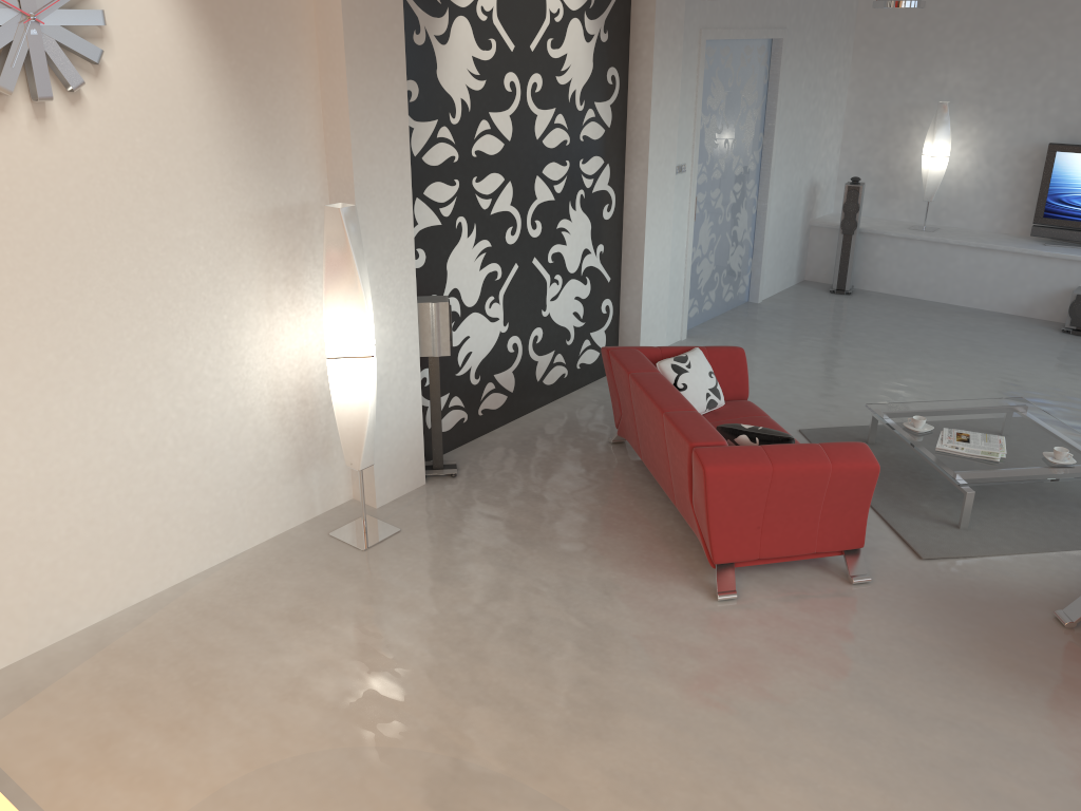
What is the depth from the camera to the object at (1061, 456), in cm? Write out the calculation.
Edges: (1042, 455), (1073, 455)
Actual span parallel to the image plane ≈ 17.4 cm
Span in the image = 1073 - 1042 = 31 px
Focal length ≈ 940 px
Distance from the camera = focal length × actual span / span in the image = 940 × 17.4 / 31 = 527.6 cm
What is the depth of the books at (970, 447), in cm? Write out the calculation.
Edges: (937, 440), (1006, 449)
Actual span parallel to the image plane ≈ 40.6 cm
Span in the image = √((1006 - 937)² + (449 - 440)²) = 70 px
Distance from the camera = focal length × actual span / span in the image = 940 × 40.6 / 70 = 545.2 cm
